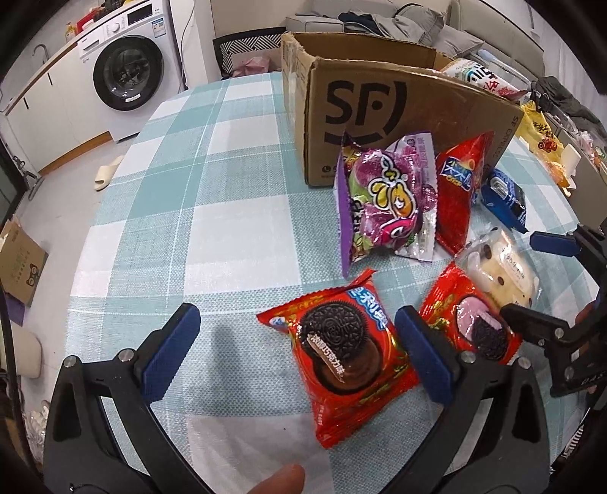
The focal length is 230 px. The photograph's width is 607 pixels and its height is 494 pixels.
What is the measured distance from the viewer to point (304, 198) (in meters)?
0.216

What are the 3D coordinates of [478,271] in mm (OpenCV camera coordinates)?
(147, 26, 147)

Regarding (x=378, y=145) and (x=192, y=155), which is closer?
(x=378, y=145)

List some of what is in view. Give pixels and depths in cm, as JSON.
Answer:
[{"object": "table", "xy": [159, 212], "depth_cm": 21.3}, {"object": "dark chocolate cookie", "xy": [349, 360], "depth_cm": 10.5}, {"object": "big brown cardboard box", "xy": [383, 113], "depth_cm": 15.2}, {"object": "purple candy bag", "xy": [383, 205], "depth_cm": 15.8}]

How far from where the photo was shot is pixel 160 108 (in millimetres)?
381

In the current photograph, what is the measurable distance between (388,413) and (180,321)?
0.456 ft

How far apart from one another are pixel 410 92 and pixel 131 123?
73.65 inches

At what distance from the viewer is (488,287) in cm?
13.9

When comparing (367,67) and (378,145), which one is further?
(378,145)

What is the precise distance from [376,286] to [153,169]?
0.963 ft

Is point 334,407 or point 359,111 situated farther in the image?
point 359,111

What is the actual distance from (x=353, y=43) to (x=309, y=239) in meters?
0.276

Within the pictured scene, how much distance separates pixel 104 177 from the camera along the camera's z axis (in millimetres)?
1044

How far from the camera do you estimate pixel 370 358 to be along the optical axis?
0.106 m

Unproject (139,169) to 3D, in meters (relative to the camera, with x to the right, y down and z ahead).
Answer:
(-0.217, -0.096, 0.259)

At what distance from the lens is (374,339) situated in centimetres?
11.1

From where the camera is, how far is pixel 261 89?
0.380 meters

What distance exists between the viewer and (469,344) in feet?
0.342
